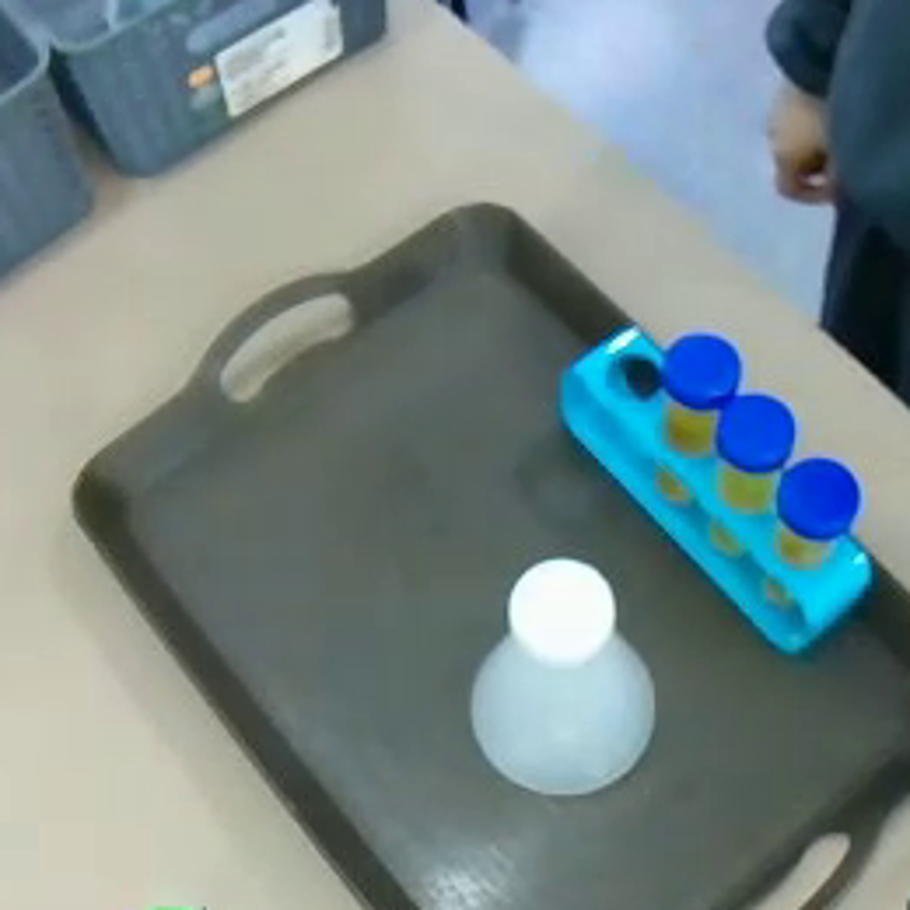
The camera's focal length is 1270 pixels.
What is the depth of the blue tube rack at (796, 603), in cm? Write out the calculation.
Physical span ≈ 17.4 cm
Opposite edges: (581, 361), (841, 621)
Span in pixels = √((841 − 581)² + (621 − 361)²) = 368 px
Distance from the camera = focal length × physical span / span in pixels = 1270 × 17.4 / 368 = 60.0 cm
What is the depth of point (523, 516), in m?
0.635
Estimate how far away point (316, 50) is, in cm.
74.3
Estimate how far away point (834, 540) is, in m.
0.513
